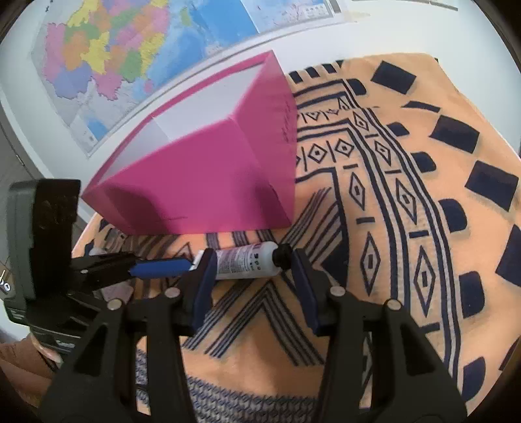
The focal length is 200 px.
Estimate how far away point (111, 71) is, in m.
0.326
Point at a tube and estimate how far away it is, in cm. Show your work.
Location: (244, 262)
Edges: (252, 244), (255, 278)
Apparent span = √((255 - 252)² + (278 - 244)²) = 34 px
True span ≈ 2.3 cm
Distance from the camera = focal length × true span / apparent span = 200 × 2.3 / 34 = 13.5 cm
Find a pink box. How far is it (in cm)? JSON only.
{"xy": [208, 182], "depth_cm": 14.1}
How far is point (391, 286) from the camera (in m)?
0.096
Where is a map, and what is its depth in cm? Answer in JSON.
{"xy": [130, 58], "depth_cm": 30.1}
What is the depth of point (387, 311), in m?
0.057
